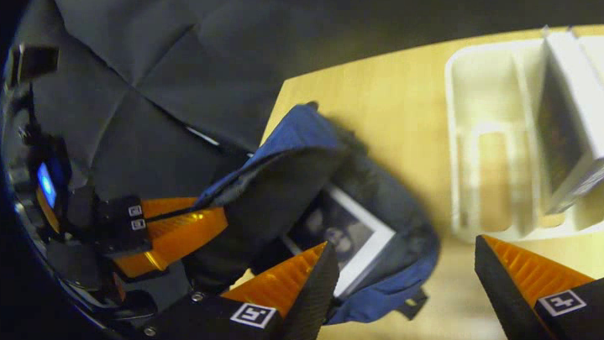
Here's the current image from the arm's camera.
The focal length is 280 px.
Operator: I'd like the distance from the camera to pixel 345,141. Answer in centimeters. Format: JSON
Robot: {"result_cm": 46.4}
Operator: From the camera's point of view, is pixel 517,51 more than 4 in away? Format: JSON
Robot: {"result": true}
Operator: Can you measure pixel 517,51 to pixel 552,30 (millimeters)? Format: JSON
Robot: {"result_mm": 301}
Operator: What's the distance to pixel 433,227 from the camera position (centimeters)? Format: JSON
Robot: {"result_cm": 36.2}
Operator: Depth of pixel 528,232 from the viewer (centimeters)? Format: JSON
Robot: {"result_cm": 25.6}
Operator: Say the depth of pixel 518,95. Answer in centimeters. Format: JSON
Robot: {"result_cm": 26.5}
